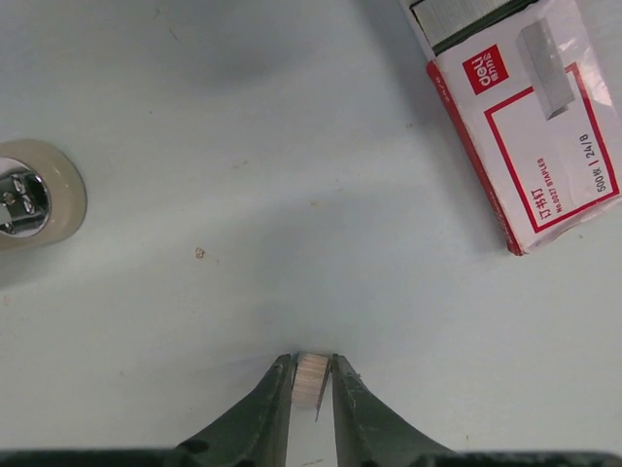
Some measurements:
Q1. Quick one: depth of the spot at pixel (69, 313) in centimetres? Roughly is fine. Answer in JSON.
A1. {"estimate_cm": 17}

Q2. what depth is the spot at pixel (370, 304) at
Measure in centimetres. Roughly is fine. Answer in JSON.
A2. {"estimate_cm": 15}

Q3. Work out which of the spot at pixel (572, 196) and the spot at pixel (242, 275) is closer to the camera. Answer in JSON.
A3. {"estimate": "spot at pixel (572, 196)"}

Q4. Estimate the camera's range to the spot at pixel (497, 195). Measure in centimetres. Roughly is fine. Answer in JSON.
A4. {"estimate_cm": 12}

